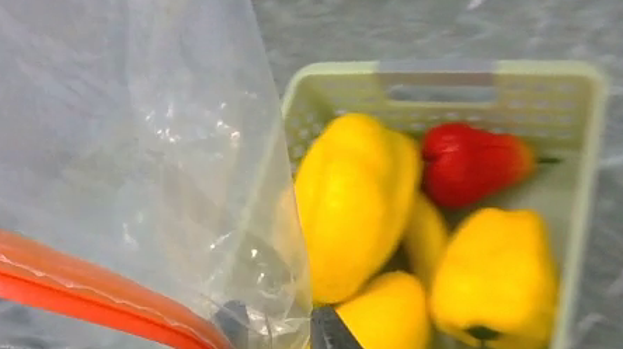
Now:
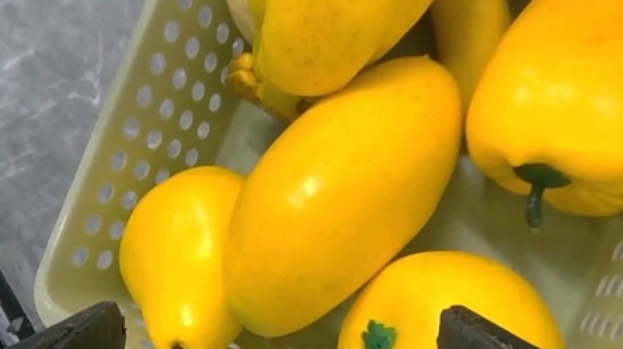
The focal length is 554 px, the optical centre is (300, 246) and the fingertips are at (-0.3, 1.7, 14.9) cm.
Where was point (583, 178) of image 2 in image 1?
[503, 331]
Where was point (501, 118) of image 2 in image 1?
[449, 302]
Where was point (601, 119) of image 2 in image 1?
[505, 296]
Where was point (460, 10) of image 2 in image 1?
[417, 241]
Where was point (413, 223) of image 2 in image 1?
out of view
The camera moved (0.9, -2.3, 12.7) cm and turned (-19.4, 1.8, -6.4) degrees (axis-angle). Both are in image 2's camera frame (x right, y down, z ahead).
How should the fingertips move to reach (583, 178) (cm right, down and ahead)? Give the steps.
In image 1: (503, 331)
Lens distortion: small
Without the rotation = (503, 331) rotated by (19.4, -1.8, 6.4) degrees = (483, 163)
Shift in x = 483 - 583 = -100 px
Pixels from centre = 483 - 300 = 183 px
Depth = (focal length · move right - pixels from centre · move ahead) / shift = (554 · 0.9 - 183 · 12.7) / (-100) = (498.6 - 2324.1) / (-100) = -1825.5 / (-100) = 18.3 cm
Right of the camera = (x - centre x) · depth / focal length = (583 - 300) · 18.3 / 554 = 9.3 cm
Down from the camera = (y - centre y) · depth / focal length = (178 - 246) · 18.3 / 554 = -2.2 cm
From the fingertips = (right, down, depth) - fingertips = (9.3, -2.2, 18.3) - (-0.3, 1.7, 14.9) = (9.6, -3.9, 3.4) cm
Is that point where the fingertips would close? no
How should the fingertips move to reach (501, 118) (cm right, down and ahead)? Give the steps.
In image 1: (449, 302)
Lens distortion: small
Without the rotation = (449, 302) rotated by (19.4, -1.8, 6.4) degrees = (436, 128)
Shift in x = 436 - 501 = -65 px
Pixels from centre = 436 - 300 = 136 px
Depth = (focal length · move right - pixels from centre · move ahead) / shift = (554 · 0.9 - 136 · 12.7) / (-65) = (498.6 - 1727.2) / (-65) = -1228.6 / (-65) = 18.9 cm
Right of the camera = (x - centre x) · depth / focal length = (501 - 300) · 18.9 / 554 = 6.9 cm
Down from the camera = (y - centre y) · depth / focal length = (118 - 246) · 18.9 / 554 = -4.4 cm
From the fingertips = (right, down, depth) - fingertips = (6.9, -4.4, 18.9) - (-0.3, 1.7, 14.9) = (7.2, -6.1, 4.0) cm
Is that point where the fingertips would close? no
